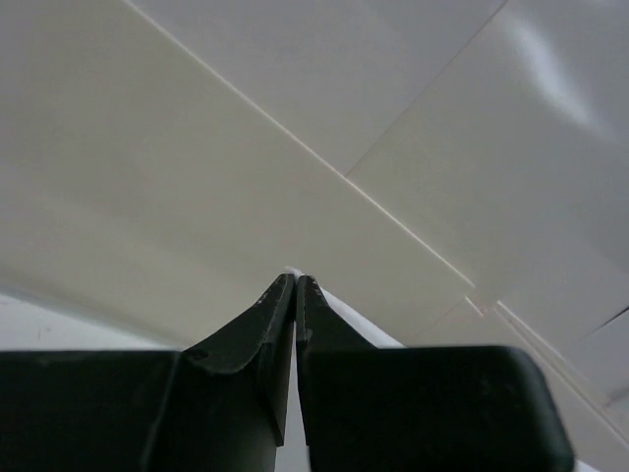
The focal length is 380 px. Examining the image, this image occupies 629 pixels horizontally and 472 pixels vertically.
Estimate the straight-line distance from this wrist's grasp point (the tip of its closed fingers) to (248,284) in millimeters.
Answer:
735

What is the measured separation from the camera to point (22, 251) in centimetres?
70.0

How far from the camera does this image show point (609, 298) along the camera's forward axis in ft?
3.627

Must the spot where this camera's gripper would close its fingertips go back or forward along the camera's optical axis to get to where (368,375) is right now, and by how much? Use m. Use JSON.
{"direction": "back", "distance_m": 0.117}

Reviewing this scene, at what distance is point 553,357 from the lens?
1031 mm

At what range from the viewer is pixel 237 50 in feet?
2.047

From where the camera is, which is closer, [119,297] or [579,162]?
[119,297]

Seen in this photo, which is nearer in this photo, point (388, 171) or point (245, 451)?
point (245, 451)

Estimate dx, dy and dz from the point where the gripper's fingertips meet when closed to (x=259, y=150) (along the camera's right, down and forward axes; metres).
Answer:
(-0.082, -0.183, 0.554)

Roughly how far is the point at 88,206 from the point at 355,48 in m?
0.552

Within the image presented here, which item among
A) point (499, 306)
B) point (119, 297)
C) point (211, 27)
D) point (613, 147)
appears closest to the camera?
point (211, 27)

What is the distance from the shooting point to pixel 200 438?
3.9cm

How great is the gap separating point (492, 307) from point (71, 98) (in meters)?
1.033

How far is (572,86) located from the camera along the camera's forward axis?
77.9 cm

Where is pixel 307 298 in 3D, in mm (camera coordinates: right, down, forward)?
(0, 17, 114)

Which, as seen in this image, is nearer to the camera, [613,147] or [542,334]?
[613,147]

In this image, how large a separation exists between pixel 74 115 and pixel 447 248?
2.692ft

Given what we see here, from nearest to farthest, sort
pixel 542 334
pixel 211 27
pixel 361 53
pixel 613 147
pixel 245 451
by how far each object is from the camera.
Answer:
pixel 245 451 < pixel 211 27 < pixel 361 53 < pixel 613 147 < pixel 542 334

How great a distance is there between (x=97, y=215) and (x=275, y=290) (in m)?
0.687

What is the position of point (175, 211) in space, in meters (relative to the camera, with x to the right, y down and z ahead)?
(-0.251, -0.056, 0.729)

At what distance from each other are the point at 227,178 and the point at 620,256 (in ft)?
3.492

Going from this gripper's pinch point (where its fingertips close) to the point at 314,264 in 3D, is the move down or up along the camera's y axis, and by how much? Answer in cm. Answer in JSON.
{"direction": "down", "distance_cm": 3.5}

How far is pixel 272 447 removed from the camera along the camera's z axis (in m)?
0.072

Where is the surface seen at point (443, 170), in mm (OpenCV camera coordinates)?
(298, -155, 835)

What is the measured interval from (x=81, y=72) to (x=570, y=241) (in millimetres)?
1131

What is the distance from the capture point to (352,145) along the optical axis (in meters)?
0.771

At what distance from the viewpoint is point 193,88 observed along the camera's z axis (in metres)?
0.621
